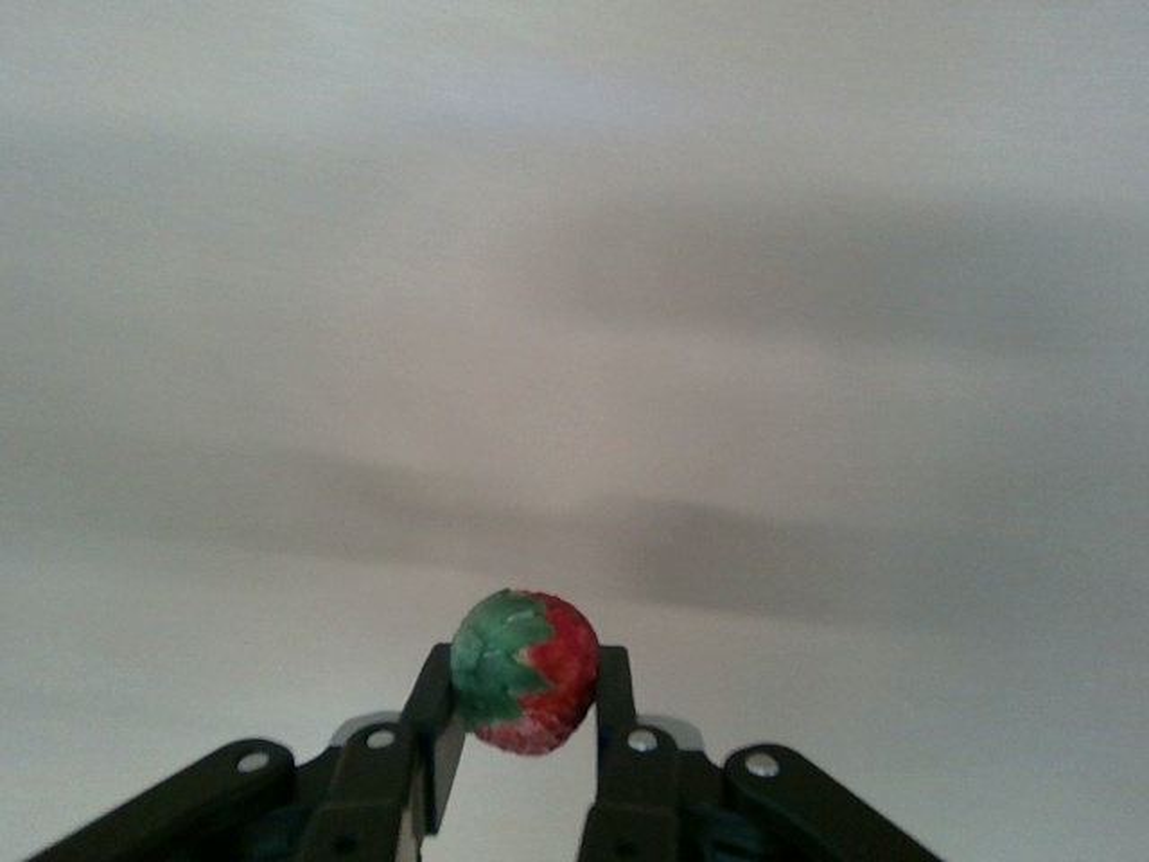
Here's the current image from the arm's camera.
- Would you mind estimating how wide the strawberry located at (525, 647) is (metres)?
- Approx. 0.029 metres
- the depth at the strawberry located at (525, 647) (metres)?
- Approx. 0.137 metres
